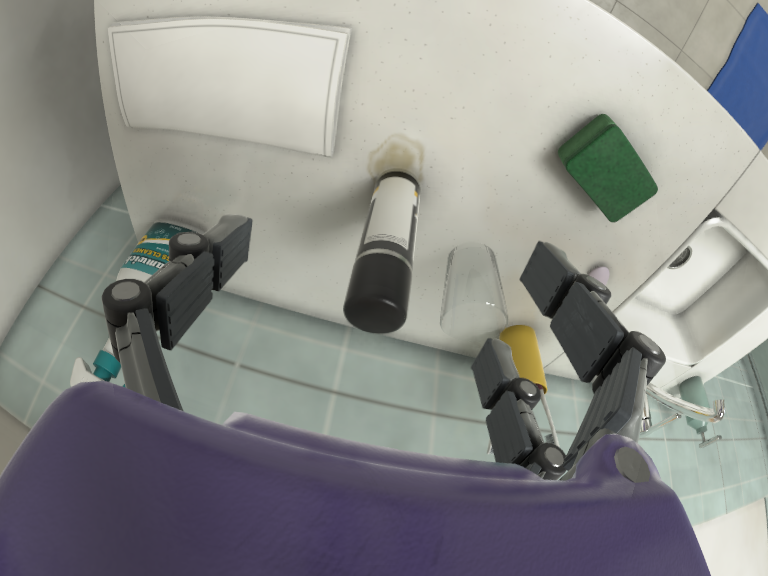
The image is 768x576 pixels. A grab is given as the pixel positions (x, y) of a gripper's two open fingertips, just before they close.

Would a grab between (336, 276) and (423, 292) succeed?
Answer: Yes

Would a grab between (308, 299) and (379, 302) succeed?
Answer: No

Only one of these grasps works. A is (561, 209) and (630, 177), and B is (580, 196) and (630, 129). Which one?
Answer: B

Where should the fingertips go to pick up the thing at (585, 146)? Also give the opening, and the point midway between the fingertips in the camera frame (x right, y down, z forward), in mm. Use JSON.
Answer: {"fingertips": [[574, 190], [638, 140]], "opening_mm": 86, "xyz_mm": [217, -119, 282]}

